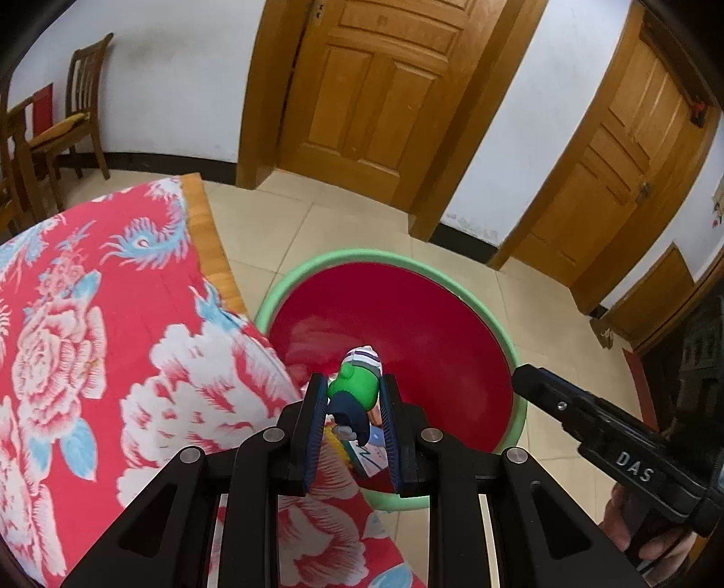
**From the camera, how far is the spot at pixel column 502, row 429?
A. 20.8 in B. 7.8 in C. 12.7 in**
B.

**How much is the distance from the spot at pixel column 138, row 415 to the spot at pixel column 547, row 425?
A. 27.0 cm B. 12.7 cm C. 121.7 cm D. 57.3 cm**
C.

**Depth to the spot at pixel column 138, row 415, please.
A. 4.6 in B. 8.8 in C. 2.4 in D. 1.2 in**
A.

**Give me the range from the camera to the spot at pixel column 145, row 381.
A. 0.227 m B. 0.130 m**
B.

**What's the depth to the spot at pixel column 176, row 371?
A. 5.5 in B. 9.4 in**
A.

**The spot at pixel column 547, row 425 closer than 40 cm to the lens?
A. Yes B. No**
B.

